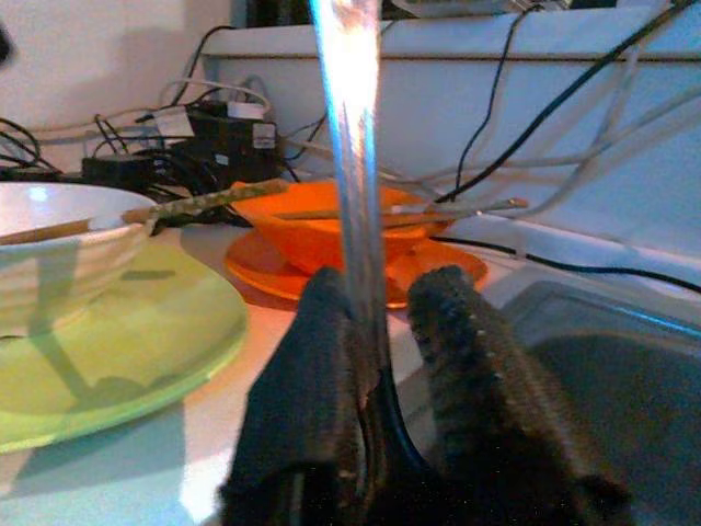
**How far from the camera would you say the point at (131,300) is?
1. 62.3 cm
2. 28.9 cm
3. 13.5 cm**
2.

**Can you tell how far the point at (473,351) is from the camera?
1. 4.8 cm
2. 6.7 cm**
2.

**Give me the depth of the point at (233,111).
1. 130.7 cm
2. 601.5 cm
3. 60.9 cm
4. 280.4 cm**
3.

**Tell me if the point at (158,330) is farther away than the point at (371,363).
1. No
2. Yes**
2.

